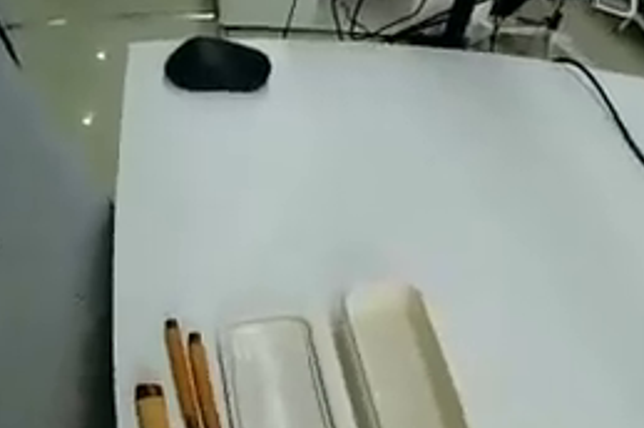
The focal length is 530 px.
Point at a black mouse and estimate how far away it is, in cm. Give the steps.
Position in the image: (210, 63)
Edges: (167, 64), (269, 64)
Size in pixels = 269 - 167 = 102 px
Real size ≈ 9.7 cm
Depth = focal length · real size / size in pixels = 530 · 9.7 / 102 = 50.4 cm
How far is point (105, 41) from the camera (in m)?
2.01
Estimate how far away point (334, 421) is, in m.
0.28
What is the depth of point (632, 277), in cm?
39.5
